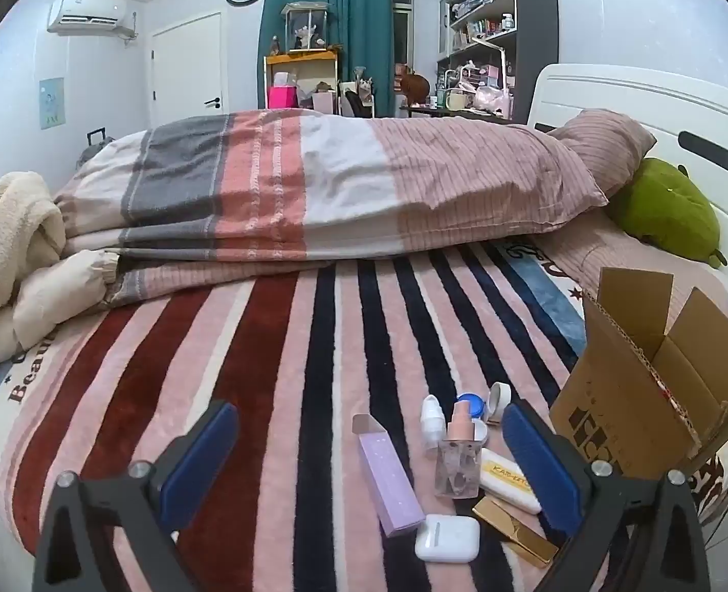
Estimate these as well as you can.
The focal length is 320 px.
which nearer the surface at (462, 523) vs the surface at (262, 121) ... the surface at (462, 523)
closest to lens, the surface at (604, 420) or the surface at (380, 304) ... the surface at (604, 420)
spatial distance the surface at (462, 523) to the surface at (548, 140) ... 67.5cm
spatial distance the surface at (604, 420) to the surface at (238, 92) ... 323.0cm
